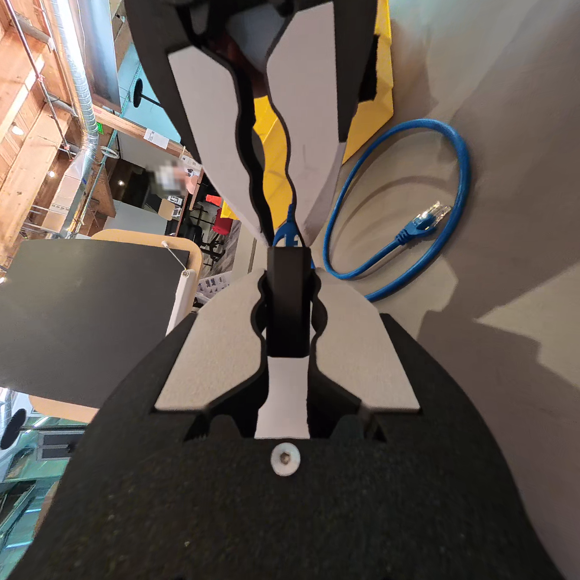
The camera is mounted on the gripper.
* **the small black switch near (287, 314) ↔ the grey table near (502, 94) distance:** 0.203 m
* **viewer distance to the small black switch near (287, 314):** 0.112 m
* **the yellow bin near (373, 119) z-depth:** 0.252 m
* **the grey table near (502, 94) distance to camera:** 0.159 m
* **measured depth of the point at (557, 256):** 0.117 m
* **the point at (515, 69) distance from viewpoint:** 0.156 m
